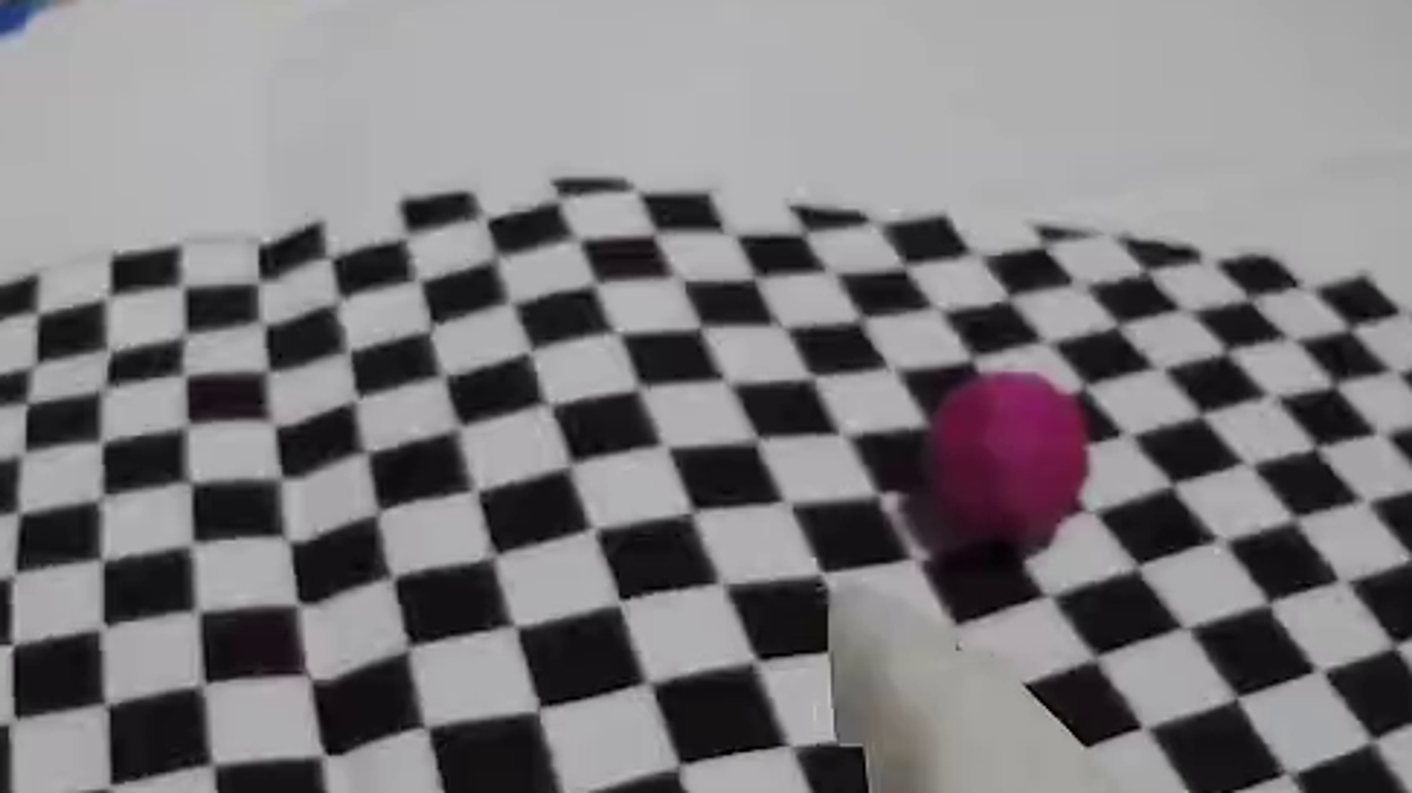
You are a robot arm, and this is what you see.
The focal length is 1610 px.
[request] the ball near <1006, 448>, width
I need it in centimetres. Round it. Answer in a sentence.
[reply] A gripper closing on the ball near <1006, 448> needs an opening of about 3 centimetres.
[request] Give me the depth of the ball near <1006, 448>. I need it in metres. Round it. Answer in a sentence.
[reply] Looking through the camera, the ball near <1006, 448> is about 0.30 metres away.
